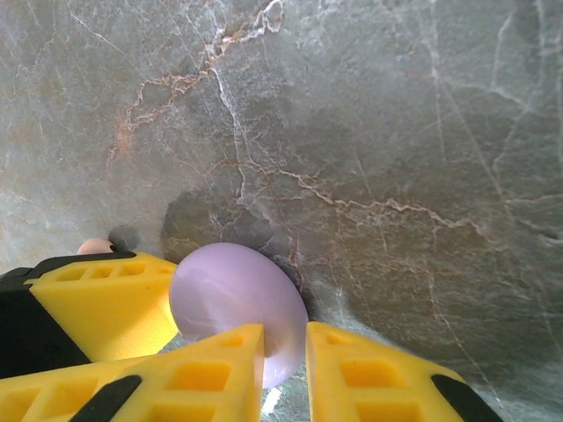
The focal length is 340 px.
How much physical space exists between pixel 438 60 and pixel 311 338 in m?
0.063

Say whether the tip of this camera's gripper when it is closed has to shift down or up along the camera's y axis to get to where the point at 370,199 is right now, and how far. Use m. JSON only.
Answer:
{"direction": "up", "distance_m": 0.037}

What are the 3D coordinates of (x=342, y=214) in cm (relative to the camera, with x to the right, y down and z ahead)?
(1.4, 0.2, 8.5)

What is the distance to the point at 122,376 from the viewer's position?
0.063m

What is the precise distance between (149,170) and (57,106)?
0.068m

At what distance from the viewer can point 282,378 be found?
10.1cm

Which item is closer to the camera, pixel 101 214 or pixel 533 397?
pixel 533 397

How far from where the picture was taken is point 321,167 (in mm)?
83

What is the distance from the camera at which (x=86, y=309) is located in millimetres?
124

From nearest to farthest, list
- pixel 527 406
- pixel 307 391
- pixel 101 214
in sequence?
pixel 527 406, pixel 307 391, pixel 101 214

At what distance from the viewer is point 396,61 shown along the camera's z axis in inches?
2.50

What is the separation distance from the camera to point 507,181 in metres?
0.060

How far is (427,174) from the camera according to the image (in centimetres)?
6.8

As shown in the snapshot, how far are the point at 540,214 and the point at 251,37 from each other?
70 mm

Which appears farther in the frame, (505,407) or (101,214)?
(101,214)

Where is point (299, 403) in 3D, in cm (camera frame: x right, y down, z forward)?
(0.6, 7.6, 13.3)

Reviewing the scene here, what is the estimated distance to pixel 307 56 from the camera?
2.91 inches

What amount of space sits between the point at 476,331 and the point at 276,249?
2.19 inches

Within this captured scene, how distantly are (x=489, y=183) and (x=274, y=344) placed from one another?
6.7 centimetres

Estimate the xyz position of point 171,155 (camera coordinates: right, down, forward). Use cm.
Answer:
(-3.9, -1.8, 11.8)

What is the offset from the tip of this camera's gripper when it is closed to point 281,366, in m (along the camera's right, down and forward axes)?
(-0.001, 0.010, 0.004)

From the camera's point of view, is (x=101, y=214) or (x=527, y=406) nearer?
(x=527, y=406)

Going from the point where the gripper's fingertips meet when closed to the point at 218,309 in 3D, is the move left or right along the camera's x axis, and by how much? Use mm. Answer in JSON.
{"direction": "left", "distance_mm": 19}

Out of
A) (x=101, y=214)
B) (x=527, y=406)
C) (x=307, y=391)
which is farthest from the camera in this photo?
(x=101, y=214)

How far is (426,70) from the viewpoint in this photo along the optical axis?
6.1 cm

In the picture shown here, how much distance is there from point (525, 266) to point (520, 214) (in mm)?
11

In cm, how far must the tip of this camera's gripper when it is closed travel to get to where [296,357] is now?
1.0
